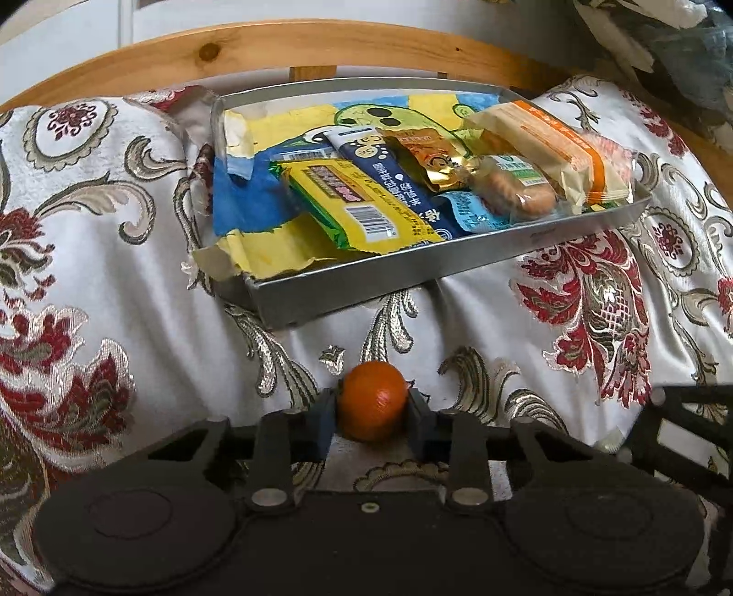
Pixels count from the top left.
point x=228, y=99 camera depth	259 millimetres
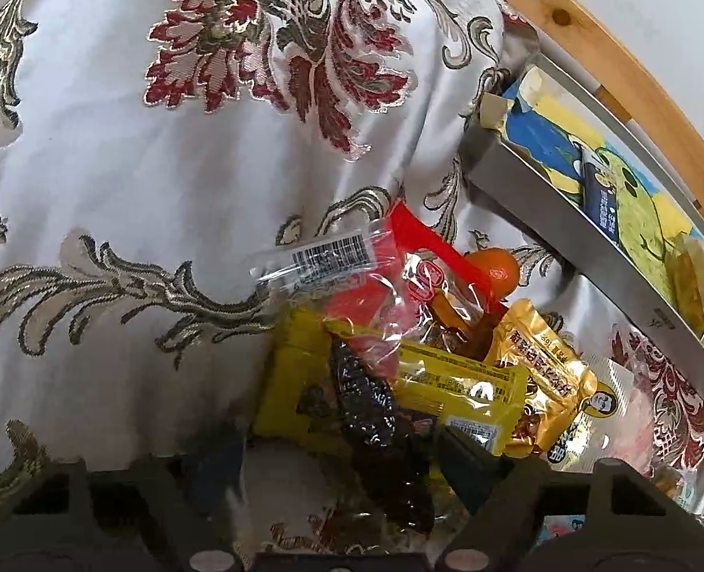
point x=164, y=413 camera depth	124 millimetres
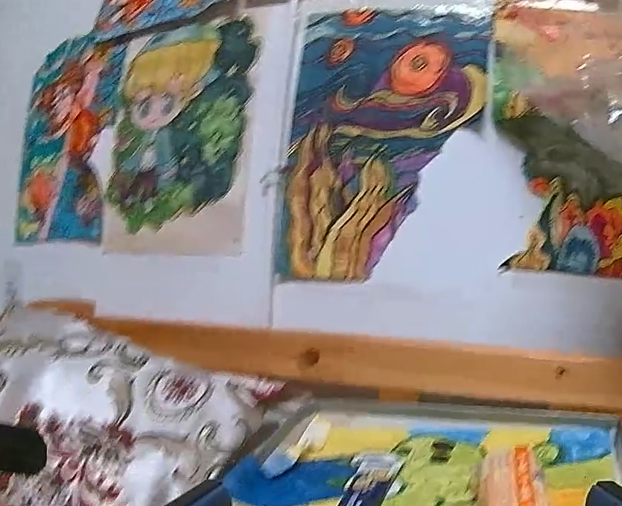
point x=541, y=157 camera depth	625 millimetres
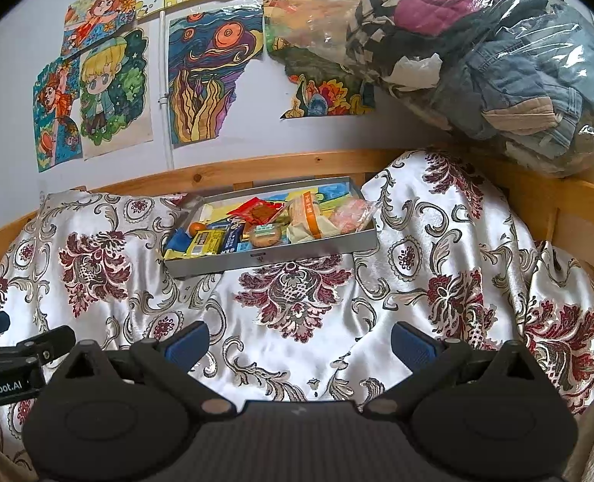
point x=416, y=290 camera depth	355 millimetres
